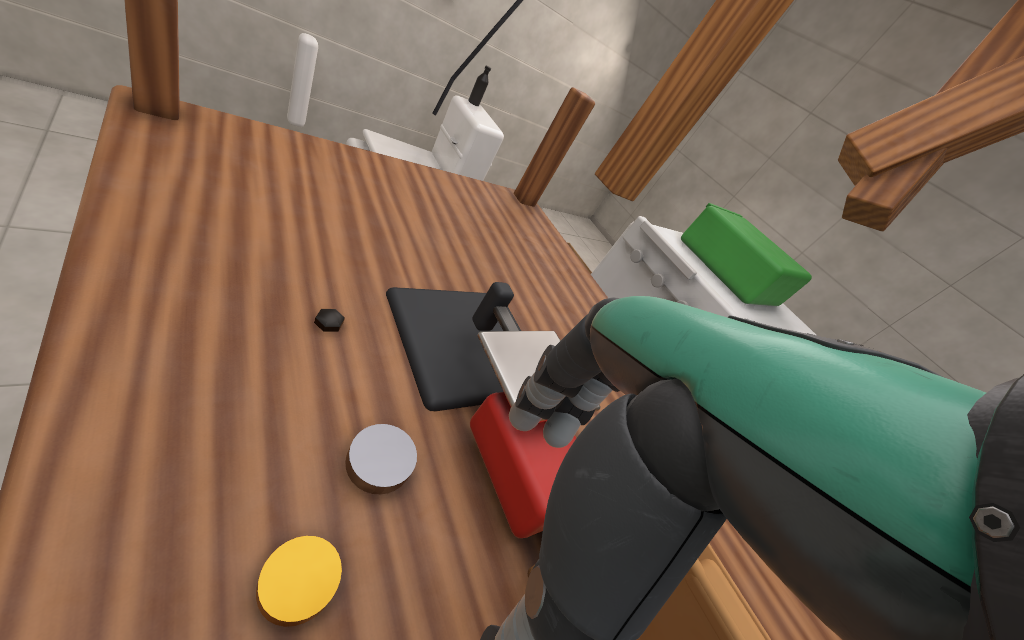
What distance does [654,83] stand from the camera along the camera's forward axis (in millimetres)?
2983

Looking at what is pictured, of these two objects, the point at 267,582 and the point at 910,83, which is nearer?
the point at 267,582

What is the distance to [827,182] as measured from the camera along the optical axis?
2.392 m

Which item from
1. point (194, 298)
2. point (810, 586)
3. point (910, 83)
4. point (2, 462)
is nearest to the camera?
point (810, 586)

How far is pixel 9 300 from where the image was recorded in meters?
1.109

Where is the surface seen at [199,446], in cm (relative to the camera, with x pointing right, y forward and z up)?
(-28.3, 36.5, -11.4)

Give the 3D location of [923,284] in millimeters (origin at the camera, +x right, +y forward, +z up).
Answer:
(2110, 2072, 182)

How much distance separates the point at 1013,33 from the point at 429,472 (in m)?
2.295

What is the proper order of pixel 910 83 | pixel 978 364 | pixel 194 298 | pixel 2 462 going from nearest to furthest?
pixel 194 298
pixel 2 462
pixel 978 364
pixel 910 83

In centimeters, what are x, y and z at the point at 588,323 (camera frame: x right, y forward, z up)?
(3.1, 16.3, -0.1)

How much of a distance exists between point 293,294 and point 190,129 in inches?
15.41

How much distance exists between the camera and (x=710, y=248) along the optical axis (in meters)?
1.435

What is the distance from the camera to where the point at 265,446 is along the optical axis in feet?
1.283

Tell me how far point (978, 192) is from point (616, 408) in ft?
9.614

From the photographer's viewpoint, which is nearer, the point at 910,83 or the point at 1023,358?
the point at 1023,358

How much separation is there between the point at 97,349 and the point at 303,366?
0.572 ft

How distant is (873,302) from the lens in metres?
2.224

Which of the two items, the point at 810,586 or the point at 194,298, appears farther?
the point at 194,298

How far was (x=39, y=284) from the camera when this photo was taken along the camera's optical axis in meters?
1.172

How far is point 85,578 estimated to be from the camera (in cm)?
28.0

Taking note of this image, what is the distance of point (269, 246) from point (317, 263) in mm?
65

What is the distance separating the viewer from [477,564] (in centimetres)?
40.9

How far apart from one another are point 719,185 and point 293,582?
10.733 ft
